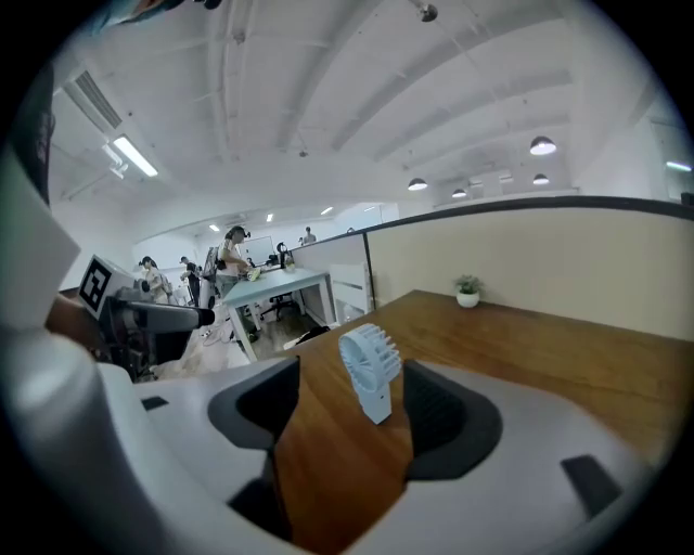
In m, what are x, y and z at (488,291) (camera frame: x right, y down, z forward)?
(0.405, 0.037, 0.389)

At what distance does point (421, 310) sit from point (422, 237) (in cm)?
26.0

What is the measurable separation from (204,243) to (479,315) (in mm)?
6488

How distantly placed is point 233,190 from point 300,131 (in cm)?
198.2

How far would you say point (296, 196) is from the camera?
370.7 cm

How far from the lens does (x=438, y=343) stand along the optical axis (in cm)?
30.2

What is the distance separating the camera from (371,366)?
0.14 m

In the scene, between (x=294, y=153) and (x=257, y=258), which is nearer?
(x=294, y=153)

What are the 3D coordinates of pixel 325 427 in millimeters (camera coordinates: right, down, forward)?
(-31, 202, 174)

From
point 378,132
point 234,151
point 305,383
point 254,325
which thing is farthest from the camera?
point 378,132

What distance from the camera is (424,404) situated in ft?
0.21

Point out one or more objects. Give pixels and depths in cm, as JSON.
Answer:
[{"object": "fan", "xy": [371, 373], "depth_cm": 14.6}]

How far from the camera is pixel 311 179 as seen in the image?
12.310 ft

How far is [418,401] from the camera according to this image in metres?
0.07

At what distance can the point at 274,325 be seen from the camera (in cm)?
216.0

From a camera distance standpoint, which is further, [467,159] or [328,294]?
[467,159]

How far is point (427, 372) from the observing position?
0.07 meters

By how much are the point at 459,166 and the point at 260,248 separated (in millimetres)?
6745
